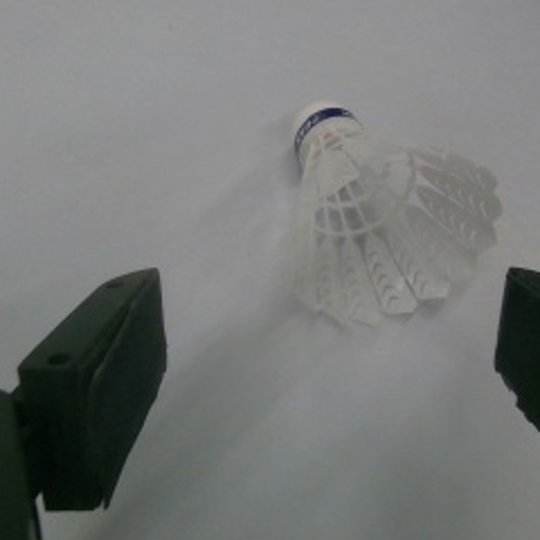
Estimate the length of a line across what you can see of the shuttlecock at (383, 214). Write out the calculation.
True span: about 6.8 cm
Edge pixels: (295, 216), (497, 213)
Span in the image = sqrt((497 - 295)^2 + (216 - 213)^2) = 202 px
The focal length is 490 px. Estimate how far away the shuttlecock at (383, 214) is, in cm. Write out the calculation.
Depth = focal length * true span / span in the image = 490 * 6.8 / 202 = 16.5 cm
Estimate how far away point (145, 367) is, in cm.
8.6
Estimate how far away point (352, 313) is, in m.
0.160
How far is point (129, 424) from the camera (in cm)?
7.9
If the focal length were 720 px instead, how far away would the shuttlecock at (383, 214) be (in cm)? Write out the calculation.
Depth = focal length * true span / span in the image = 720 * 6.8 / 202 = 24.2 cm
